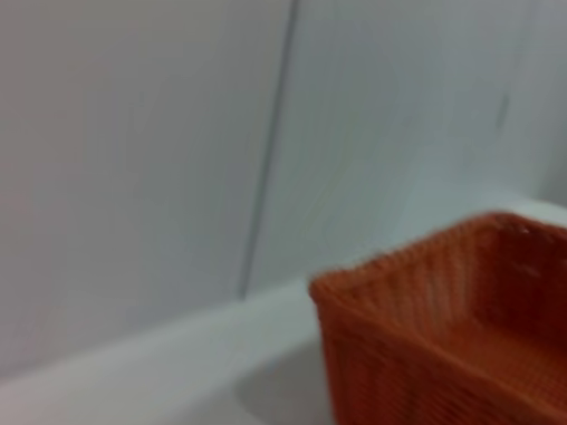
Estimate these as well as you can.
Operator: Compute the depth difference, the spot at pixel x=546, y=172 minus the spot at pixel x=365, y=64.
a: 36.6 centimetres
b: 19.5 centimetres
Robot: a
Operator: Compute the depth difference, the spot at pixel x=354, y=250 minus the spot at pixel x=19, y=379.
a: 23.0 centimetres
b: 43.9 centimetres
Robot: a
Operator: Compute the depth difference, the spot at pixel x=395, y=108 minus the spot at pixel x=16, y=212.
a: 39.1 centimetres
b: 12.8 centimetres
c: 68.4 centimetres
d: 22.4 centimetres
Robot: d
